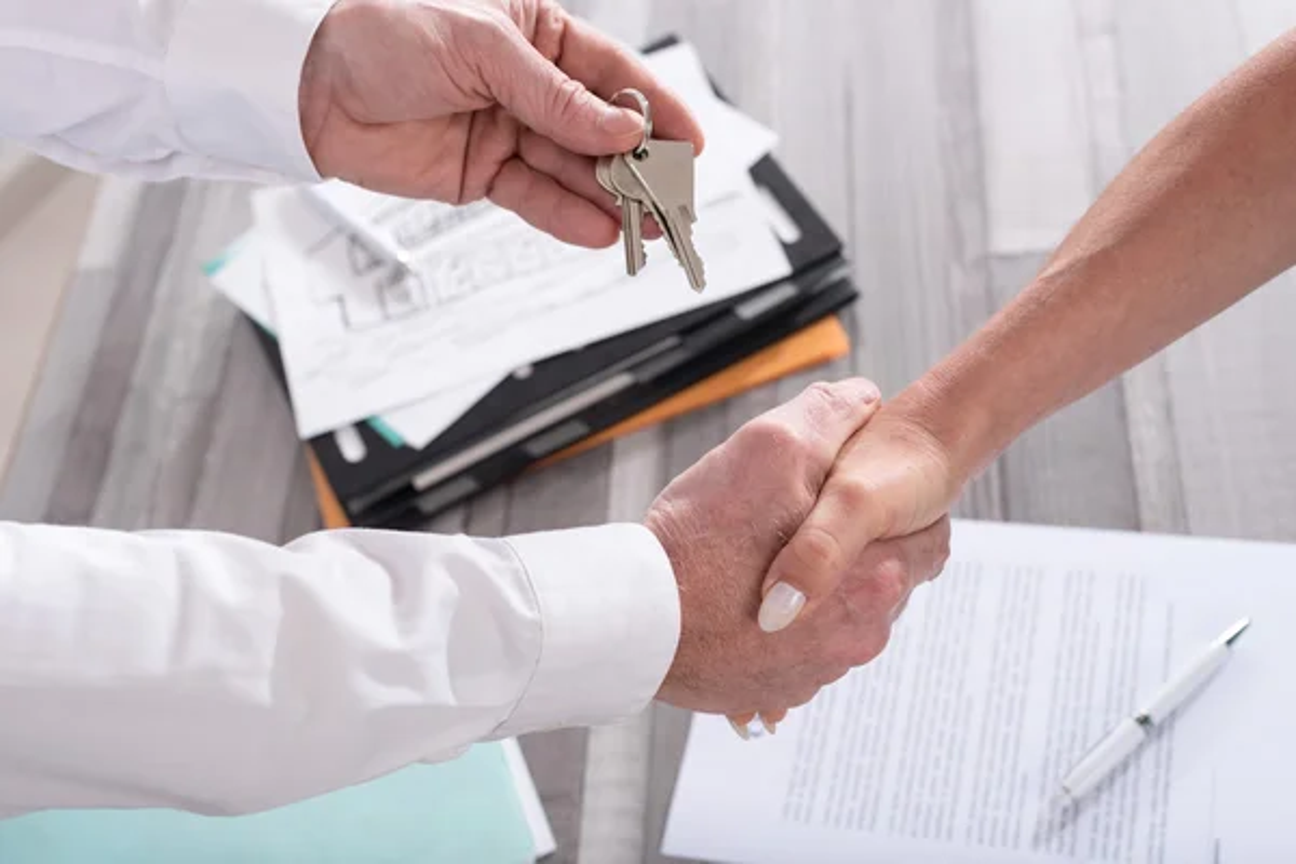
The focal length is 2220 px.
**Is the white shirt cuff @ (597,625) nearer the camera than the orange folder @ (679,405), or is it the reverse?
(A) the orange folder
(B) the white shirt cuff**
(B)

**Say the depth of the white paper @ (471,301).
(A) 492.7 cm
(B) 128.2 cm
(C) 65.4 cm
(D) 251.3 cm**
(B)

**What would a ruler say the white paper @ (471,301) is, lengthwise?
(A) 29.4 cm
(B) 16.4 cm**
(A)

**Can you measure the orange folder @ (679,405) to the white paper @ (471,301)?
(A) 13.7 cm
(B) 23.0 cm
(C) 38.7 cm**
(A)

